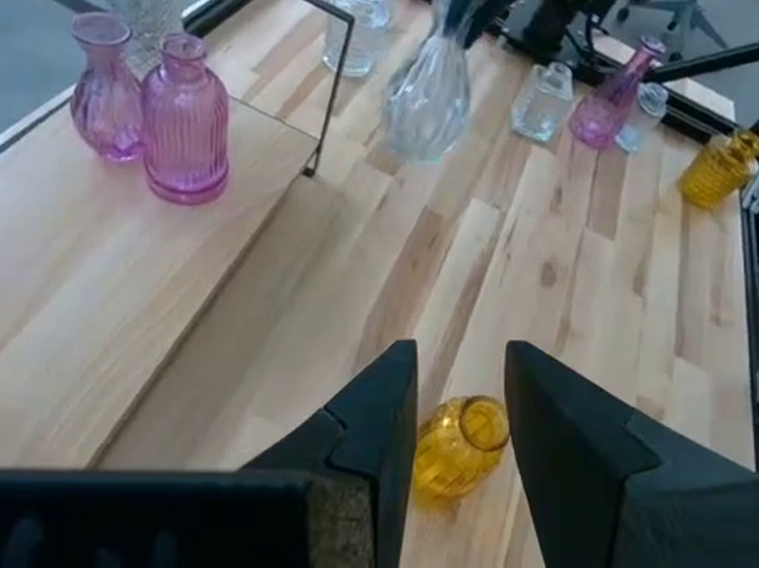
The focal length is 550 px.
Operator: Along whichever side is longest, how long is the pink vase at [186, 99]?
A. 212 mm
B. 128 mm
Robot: B. 128 mm
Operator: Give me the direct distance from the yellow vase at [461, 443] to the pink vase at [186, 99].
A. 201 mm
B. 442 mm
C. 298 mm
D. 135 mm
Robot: C. 298 mm
